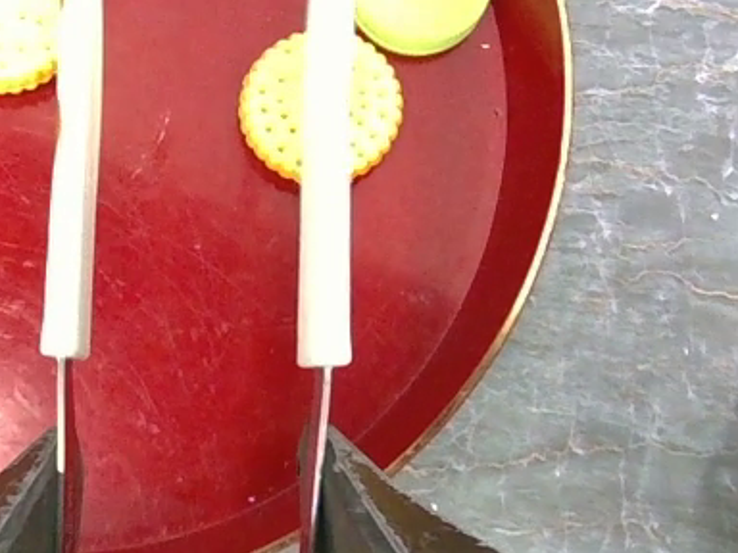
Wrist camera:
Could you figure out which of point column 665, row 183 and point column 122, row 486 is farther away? point column 665, row 183
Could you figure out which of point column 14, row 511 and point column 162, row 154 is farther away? point column 162, row 154
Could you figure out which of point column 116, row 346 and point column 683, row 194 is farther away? point column 683, row 194
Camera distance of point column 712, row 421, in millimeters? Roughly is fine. 277
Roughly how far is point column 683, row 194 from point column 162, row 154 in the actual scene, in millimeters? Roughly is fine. 164
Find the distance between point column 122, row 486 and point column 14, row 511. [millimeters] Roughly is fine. 150
